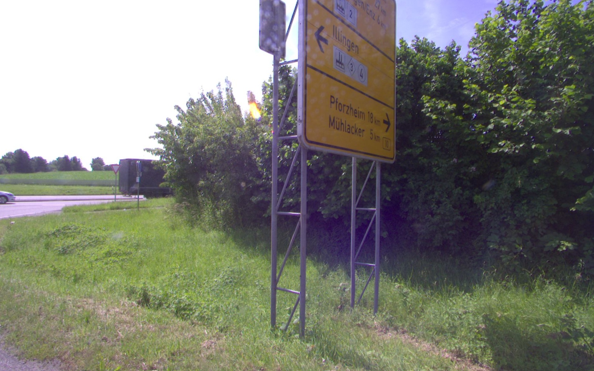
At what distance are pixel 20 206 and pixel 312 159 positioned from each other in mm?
25905

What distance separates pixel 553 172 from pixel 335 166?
4.02 meters

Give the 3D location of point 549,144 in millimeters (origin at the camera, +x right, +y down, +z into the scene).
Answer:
(4511, -703, 6321)

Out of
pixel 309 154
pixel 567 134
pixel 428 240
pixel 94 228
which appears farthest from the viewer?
pixel 94 228

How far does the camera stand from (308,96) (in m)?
3.67

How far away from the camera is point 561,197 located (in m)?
6.50

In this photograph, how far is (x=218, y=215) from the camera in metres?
11.6

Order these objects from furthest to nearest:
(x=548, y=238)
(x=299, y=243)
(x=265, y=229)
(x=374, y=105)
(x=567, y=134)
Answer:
(x=265, y=229) → (x=299, y=243) → (x=548, y=238) → (x=567, y=134) → (x=374, y=105)

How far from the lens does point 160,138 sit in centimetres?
1570

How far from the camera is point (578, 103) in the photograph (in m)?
5.32

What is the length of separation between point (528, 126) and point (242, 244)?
684 cm

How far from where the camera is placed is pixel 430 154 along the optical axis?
7.88m

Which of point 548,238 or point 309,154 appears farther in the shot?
point 309,154

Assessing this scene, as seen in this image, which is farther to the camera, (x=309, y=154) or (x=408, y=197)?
(x=309, y=154)

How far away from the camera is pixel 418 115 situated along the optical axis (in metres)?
8.33

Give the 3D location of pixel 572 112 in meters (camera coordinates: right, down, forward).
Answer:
(4.43, -1.12, 5.70)

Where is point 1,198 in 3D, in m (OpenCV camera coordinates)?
(-22.62, 0.97, 26.98)

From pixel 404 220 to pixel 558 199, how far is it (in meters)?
3.07

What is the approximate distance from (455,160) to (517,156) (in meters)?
1.15

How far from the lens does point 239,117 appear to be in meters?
10.8

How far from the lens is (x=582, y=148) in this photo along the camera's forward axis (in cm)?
641

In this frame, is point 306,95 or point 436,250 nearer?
point 306,95

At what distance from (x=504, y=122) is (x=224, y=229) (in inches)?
321
